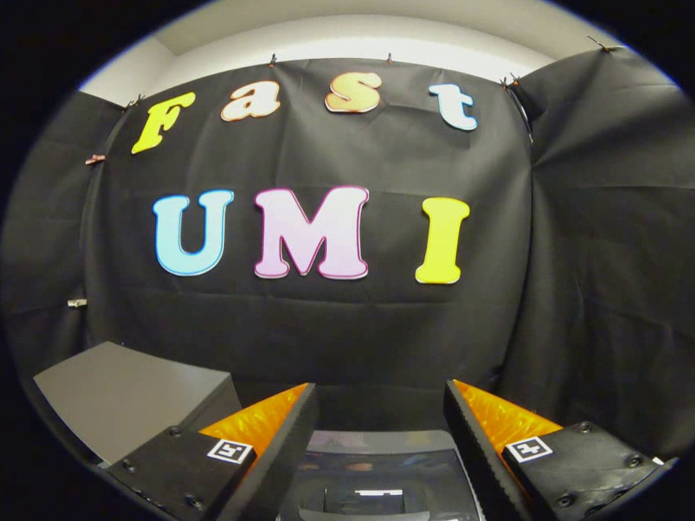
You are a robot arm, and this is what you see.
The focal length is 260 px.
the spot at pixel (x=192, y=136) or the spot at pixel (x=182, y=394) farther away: spot at pixel (x=192, y=136)
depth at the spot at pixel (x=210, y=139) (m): 0.776
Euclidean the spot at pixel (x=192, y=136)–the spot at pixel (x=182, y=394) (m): 0.975
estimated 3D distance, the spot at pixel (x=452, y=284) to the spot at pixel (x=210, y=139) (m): 1.040
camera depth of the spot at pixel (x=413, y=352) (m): 0.790
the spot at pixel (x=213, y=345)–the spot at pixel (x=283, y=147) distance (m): 0.795
